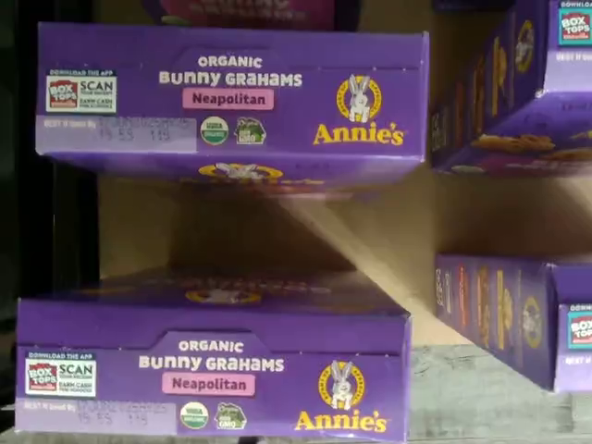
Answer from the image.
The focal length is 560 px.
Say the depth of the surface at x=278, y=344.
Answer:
19.1 centimeters.
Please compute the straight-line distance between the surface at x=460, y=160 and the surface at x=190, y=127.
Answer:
19.7 centimeters.
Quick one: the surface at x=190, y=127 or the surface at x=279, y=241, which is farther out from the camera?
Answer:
The surface at x=279, y=241.
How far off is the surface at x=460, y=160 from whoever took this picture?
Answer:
33.9 centimeters.
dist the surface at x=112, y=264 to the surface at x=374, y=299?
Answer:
23.5 centimeters.
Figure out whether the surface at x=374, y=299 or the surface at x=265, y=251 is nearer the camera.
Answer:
The surface at x=374, y=299.
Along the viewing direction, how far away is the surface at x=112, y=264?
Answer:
39.8 centimeters.
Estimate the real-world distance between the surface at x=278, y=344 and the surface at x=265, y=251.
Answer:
20.8 centimeters.
